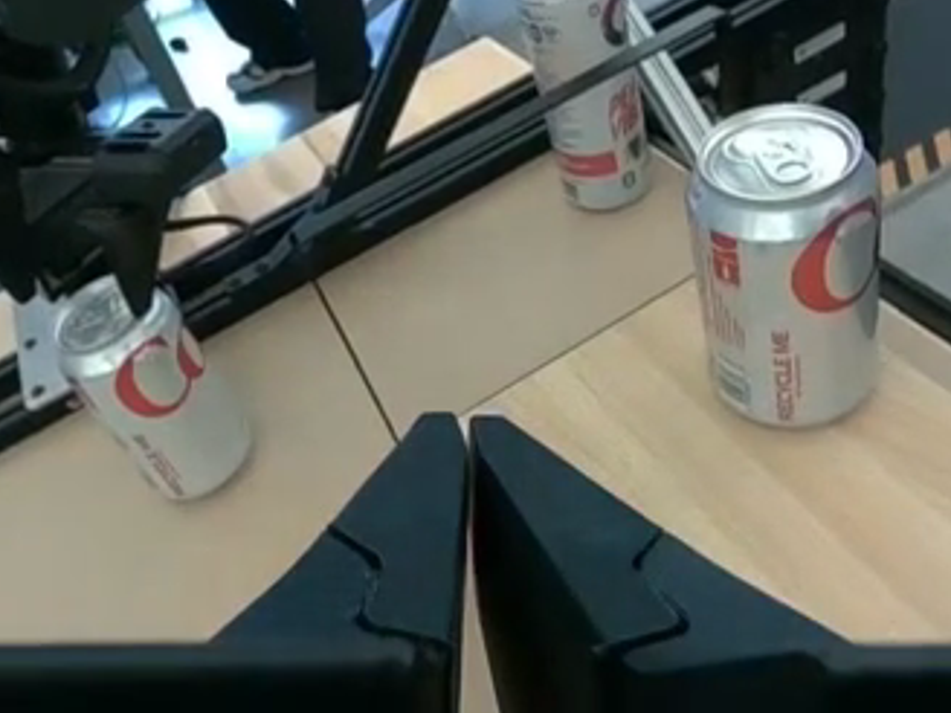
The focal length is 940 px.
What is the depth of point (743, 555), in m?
0.35
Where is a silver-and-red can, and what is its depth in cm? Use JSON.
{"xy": [787, 181], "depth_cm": 31.3}
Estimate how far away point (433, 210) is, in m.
0.65
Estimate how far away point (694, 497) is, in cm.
37.0
